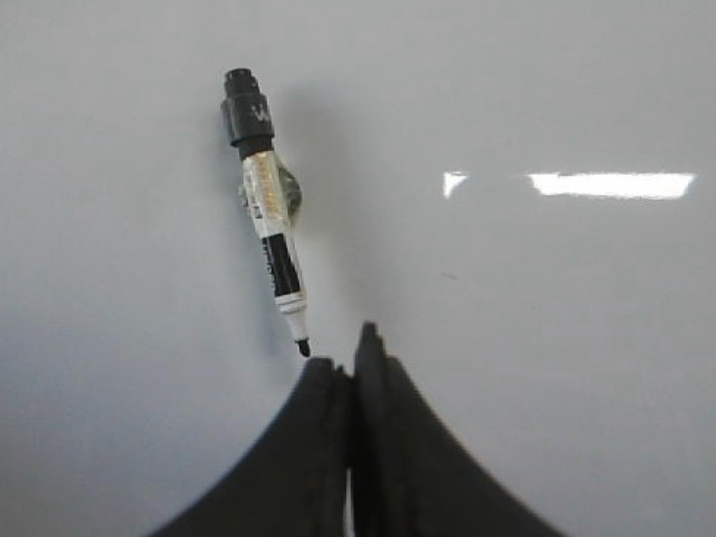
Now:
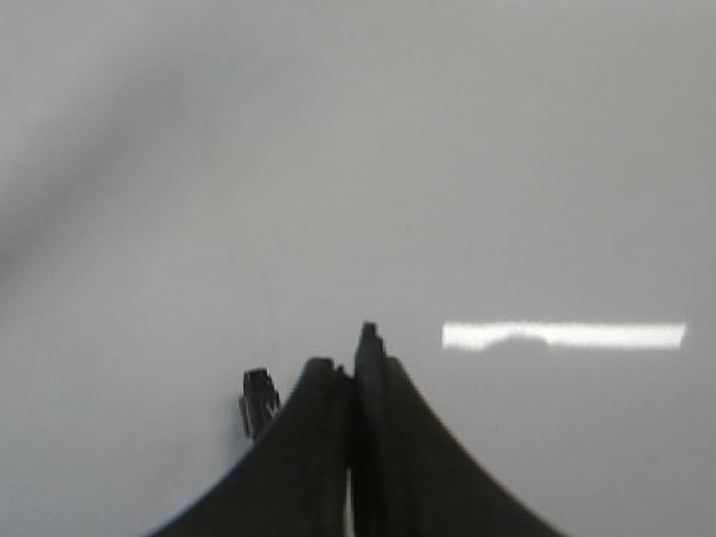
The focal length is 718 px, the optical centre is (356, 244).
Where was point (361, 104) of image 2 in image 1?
out of view
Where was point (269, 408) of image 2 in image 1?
[255, 112]
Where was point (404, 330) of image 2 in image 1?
[407, 31]
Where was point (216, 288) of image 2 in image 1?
out of view
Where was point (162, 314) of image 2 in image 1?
[130, 15]
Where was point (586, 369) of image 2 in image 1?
[611, 69]
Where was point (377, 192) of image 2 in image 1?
out of view
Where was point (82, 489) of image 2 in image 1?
[56, 204]
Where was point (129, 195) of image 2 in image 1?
out of view
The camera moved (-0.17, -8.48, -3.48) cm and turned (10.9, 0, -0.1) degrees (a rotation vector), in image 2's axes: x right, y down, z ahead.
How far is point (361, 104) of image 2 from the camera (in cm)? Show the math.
Match in image 1: out of view, so can't triangulate
Depth by eye ~ 43.6 cm
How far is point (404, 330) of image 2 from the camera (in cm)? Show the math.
Match in image 1: (407, 31)
Lens distortion: small
Without the rotation = (407, 31) rotated by (-10.9, 0, 0.1) degrees = (405, 173)
Parallax in y = 173 - 330 = -157 px
Pixels from centre = 173 - 244 = -71 px
Depth = (focal length * move down - pixels from centre * move ahead) / parallax = (718 * (-8.48) - (-71) * (-3.48)) / (-157) = (-6088.64 - 247.08) / (-157) = -6335.72 / (-157) = 40.4 cm
